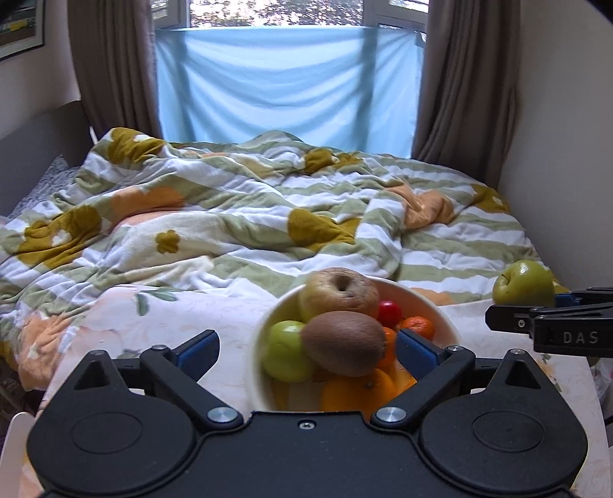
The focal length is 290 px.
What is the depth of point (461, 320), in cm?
30.6
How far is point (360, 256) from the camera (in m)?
0.55
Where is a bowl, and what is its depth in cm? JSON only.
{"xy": [413, 305], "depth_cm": 27.8}
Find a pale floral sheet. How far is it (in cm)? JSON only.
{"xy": [130, 318], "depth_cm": 28.4}
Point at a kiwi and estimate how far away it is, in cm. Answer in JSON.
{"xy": [345, 343], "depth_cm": 18.1}
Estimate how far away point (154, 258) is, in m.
0.61
